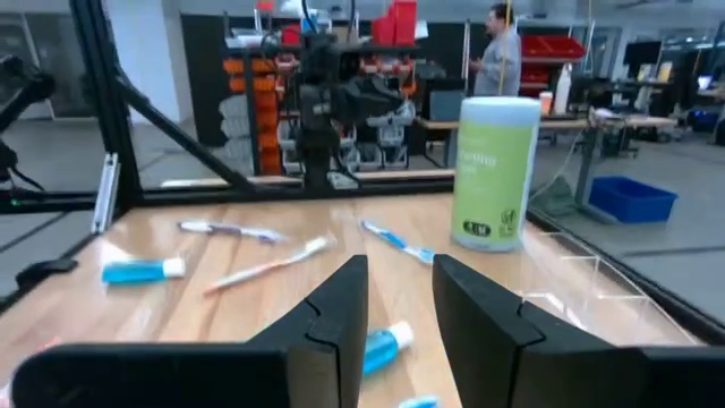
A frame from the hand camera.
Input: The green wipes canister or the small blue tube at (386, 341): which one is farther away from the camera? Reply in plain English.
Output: My answer is the green wipes canister.
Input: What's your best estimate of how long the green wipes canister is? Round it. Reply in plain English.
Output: Roughly 21 centimeters.
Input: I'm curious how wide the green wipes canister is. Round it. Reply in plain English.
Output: My estimate is 10 centimeters.
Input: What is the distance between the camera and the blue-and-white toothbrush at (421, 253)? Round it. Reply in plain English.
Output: Somewhere near 53 centimeters.
